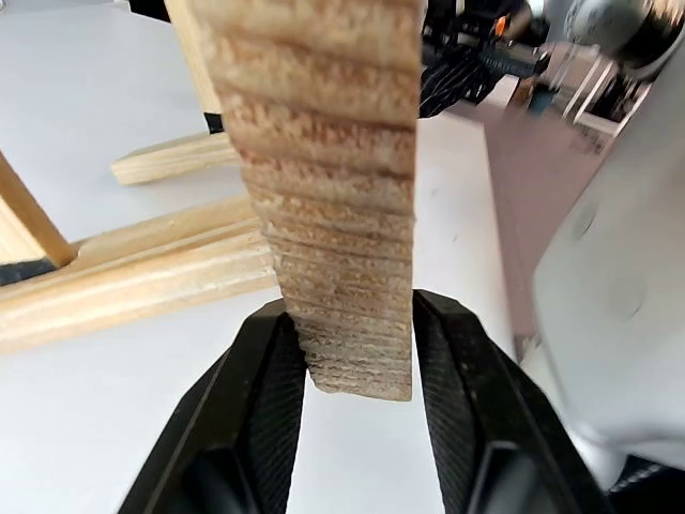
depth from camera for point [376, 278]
69 mm
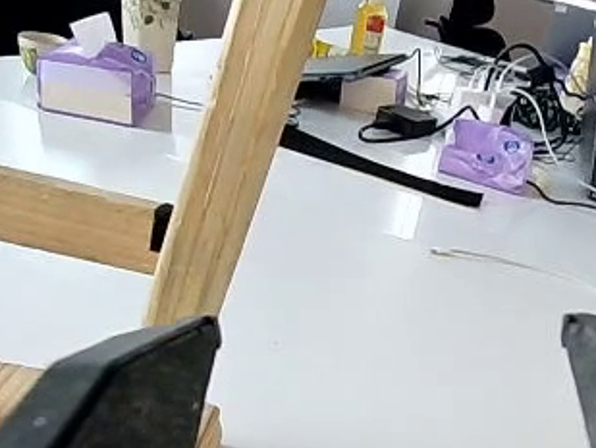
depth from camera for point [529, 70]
915 mm
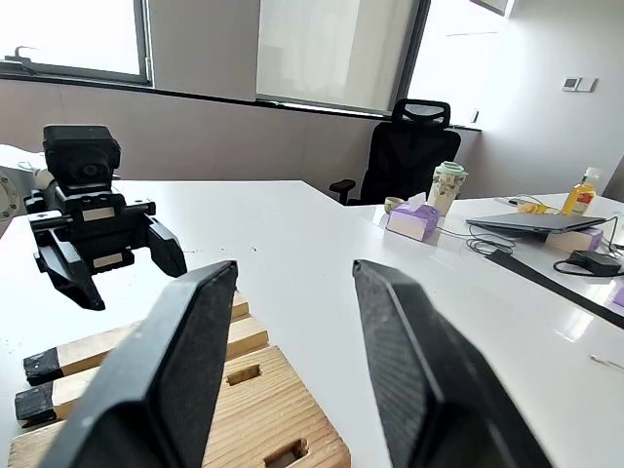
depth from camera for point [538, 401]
337 mm
